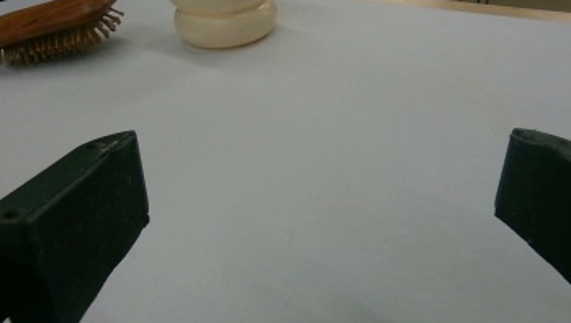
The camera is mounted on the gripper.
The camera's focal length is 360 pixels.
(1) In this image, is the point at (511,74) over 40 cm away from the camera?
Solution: No.
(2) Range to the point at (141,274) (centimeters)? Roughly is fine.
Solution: 16 cm.
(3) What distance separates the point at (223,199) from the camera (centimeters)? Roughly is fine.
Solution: 19 cm.
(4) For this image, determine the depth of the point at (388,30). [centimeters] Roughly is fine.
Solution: 35 cm.
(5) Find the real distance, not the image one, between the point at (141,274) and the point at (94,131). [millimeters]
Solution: 135 mm.
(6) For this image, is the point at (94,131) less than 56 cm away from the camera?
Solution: Yes.
